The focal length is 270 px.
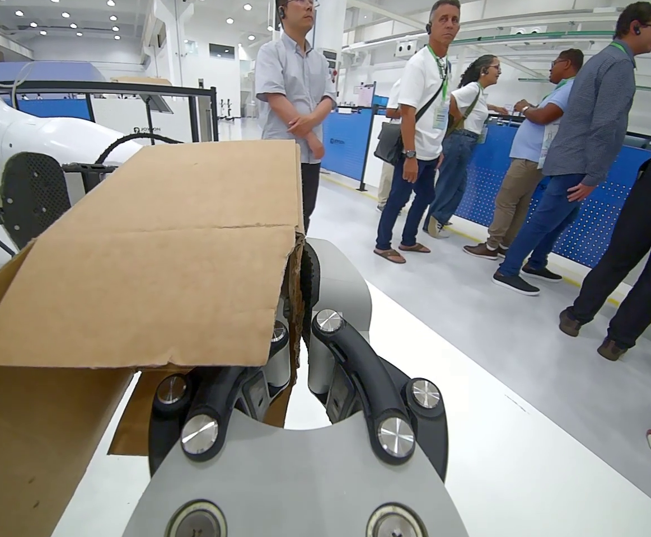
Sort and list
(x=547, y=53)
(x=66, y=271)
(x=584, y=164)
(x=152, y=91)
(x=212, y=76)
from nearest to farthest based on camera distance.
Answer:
(x=66, y=271) → (x=152, y=91) → (x=584, y=164) → (x=547, y=53) → (x=212, y=76)

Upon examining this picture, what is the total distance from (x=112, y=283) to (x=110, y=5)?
24.118ft

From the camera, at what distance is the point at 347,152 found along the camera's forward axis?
4044 mm

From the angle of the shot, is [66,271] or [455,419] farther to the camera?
[455,419]

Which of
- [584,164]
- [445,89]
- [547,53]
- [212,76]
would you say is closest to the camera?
[584,164]

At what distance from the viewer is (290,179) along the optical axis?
0.105m

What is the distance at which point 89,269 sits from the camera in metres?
0.069

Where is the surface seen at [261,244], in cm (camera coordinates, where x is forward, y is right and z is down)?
(7.7, -1.9, -0.7)

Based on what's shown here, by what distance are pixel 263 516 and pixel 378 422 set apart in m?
0.028

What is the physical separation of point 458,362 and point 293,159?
0.450m

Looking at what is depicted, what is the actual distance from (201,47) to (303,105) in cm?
510.9

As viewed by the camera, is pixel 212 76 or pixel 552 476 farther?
pixel 212 76

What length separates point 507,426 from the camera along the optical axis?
1.184 feet

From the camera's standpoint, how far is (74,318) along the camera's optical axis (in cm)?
5.9

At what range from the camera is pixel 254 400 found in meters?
0.079

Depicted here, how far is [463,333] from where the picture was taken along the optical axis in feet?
5.011

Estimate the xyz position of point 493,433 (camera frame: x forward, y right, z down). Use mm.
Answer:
(350, 212, 210)

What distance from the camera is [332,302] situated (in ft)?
0.309

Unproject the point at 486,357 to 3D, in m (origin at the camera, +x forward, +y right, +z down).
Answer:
(1.384, 0.793, 0.450)

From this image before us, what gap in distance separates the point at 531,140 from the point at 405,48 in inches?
168.33

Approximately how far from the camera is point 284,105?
1.164m

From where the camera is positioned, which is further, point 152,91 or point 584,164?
point 584,164
